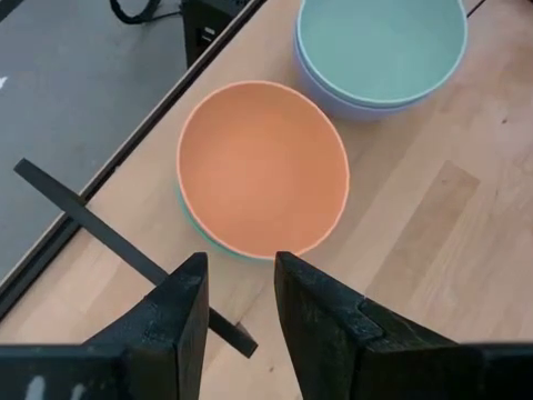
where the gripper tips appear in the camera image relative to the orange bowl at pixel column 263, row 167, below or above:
below
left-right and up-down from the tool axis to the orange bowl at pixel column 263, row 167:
37 millimetres right, 30 millimetres down
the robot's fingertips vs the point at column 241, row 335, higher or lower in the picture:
higher
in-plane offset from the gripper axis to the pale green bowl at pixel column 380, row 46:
164 millimetres right, 83 millimetres up
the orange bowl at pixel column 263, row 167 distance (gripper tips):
246 millimetres
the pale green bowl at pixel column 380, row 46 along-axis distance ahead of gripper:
313 millimetres
